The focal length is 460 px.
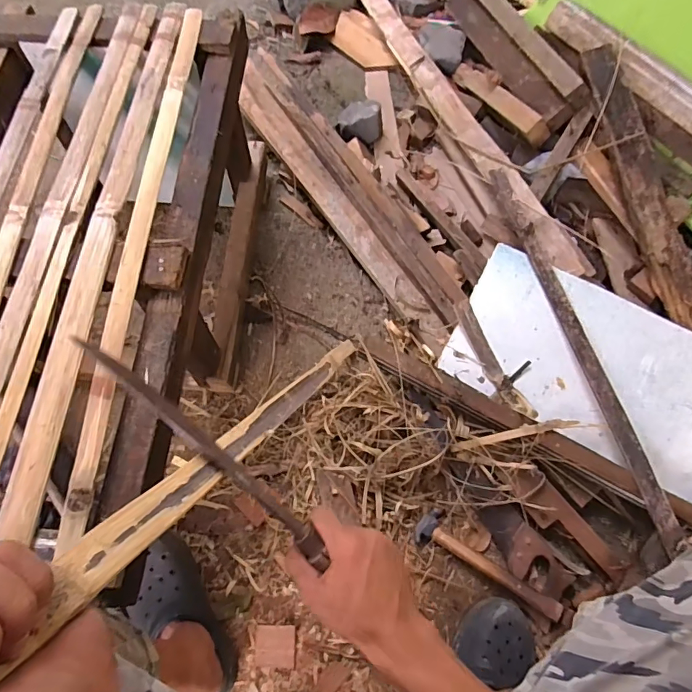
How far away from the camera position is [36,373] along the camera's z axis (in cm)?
51.6

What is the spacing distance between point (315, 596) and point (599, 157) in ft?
3.220

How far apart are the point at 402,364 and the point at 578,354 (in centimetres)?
30.8

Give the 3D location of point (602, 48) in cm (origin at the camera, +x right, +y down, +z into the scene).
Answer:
(50.6, -58.4, 98.0)

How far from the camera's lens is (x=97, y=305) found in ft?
1.837

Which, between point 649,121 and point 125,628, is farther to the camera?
point 649,121

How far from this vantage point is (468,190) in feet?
3.526

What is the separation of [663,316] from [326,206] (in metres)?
0.697

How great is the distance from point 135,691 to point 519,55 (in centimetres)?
129.2

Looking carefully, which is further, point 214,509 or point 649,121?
point 649,121

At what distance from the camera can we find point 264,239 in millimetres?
1039

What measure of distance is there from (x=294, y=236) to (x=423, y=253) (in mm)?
287

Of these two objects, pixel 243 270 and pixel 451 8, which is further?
pixel 451 8

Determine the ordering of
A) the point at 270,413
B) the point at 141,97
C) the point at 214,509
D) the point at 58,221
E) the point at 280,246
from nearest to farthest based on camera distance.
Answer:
the point at 270,413 < the point at 58,221 < the point at 141,97 < the point at 214,509 < the point at 280,246

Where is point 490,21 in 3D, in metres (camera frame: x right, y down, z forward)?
(0.337, -0.756, 1.162)

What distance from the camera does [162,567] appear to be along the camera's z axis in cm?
70.8

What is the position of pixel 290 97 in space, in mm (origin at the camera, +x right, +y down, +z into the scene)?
(-134, -589, 1160)

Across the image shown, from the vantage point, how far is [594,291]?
88.0 centimetres

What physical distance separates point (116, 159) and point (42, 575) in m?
0.598

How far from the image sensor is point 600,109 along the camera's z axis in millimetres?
958

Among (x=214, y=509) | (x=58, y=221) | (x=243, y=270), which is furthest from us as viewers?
(x=243, y=270)

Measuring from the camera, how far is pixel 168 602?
0.668 metres

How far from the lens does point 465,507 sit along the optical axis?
794 millimetres
